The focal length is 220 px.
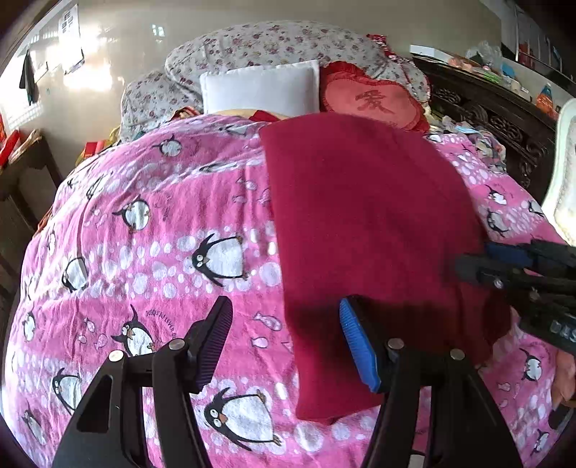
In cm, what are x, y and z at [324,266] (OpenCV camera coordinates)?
(2.3, 1.5, 13.1)

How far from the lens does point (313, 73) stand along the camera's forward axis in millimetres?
590

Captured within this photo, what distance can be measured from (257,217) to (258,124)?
0.846 feet

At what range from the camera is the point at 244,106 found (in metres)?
0.565

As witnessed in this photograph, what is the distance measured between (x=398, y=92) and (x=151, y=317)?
90.8 cm

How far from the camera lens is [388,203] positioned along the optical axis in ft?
0.449

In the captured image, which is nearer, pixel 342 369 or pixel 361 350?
pixel 361 350

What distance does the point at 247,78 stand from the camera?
561 millimetres

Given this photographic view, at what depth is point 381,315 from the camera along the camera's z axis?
0.375 ft

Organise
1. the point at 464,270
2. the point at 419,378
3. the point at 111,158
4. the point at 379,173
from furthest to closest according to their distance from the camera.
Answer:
the point at 111,158 → the point at 379,173 → the point at 464,270 → the point at 419,378

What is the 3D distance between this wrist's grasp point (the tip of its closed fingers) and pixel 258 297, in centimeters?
5.6

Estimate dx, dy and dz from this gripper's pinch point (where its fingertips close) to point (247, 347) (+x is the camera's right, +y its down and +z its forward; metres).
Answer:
(-0.030, 0.048, 0.027)

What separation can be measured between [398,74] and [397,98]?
22.5 centimetres

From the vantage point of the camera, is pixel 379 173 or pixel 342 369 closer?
pixel 342 369

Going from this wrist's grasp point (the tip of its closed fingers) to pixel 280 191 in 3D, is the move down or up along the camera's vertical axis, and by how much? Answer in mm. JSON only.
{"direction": "up", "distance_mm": 71}

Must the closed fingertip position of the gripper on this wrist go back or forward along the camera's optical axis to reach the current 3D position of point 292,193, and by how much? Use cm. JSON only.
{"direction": "forward", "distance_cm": 2.1}

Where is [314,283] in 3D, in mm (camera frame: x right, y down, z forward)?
(17, 25, 129)

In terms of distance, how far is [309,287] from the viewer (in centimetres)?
13.0

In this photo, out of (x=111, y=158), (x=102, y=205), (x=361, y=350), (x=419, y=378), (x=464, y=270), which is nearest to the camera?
(x=419, y=378)

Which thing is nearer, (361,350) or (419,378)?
(419,378)

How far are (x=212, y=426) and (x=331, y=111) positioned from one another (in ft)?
2.682

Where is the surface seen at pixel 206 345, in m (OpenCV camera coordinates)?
(-0.032, 0.041, 0.077)

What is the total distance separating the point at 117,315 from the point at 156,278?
6.2cm

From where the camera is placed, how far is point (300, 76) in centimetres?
57.4

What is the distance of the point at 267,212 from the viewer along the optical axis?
20.9 cm

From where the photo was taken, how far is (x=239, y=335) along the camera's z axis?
6.44 inches

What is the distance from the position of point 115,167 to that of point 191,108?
18.92 inches
